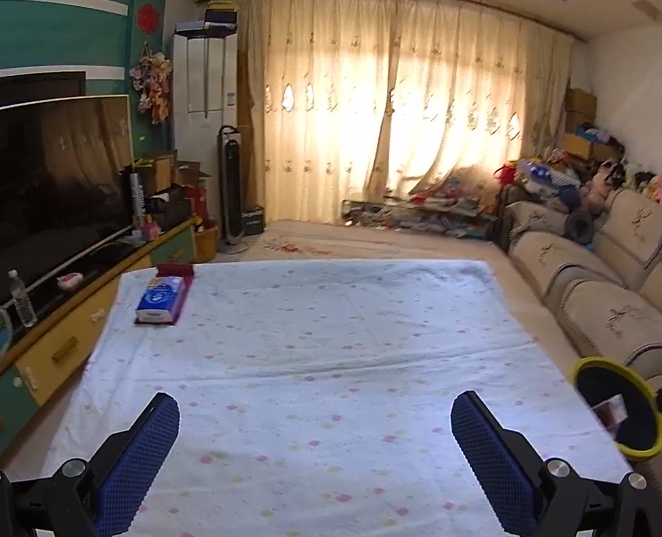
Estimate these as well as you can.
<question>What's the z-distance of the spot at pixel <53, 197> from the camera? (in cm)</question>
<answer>120.4</answer>
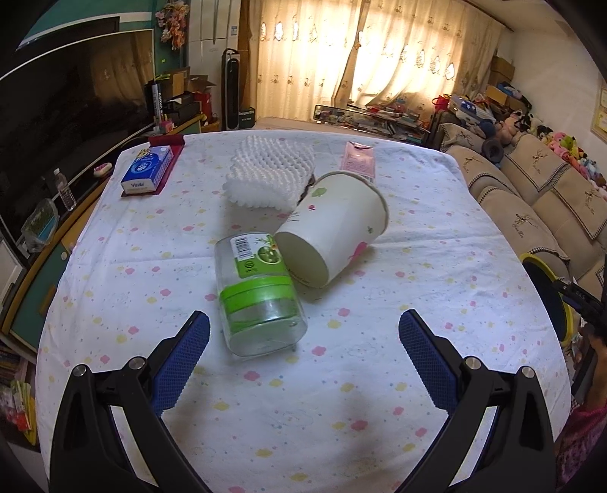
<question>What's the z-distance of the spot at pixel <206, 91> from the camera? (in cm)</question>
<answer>166.7</answer>
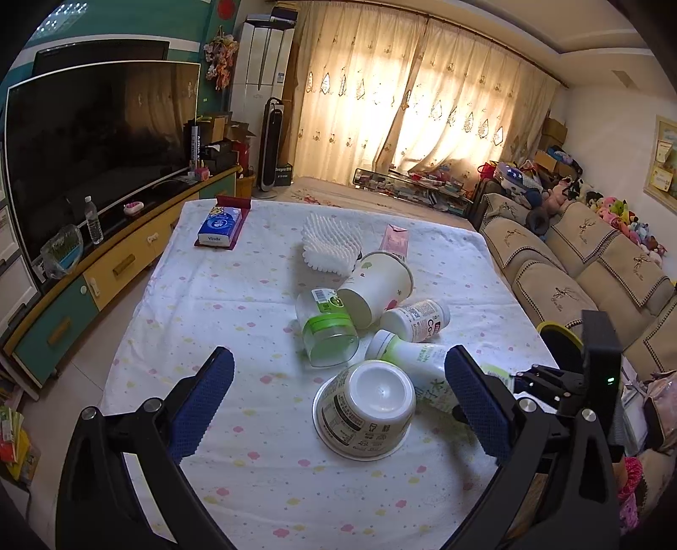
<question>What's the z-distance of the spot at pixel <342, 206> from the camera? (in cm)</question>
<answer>203.3</answer>
